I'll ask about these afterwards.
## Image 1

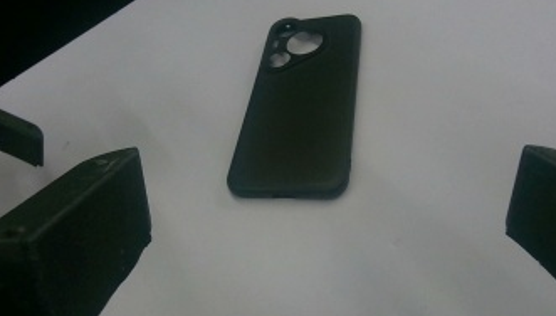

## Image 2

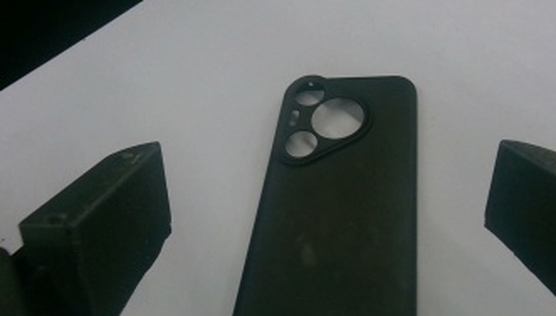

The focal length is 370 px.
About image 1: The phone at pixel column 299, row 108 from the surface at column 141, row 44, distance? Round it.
21 cm

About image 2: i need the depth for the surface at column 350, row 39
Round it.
25 cm

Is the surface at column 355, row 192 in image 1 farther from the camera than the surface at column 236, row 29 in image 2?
nope

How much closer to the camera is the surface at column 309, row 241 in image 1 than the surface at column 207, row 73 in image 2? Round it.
6 cm

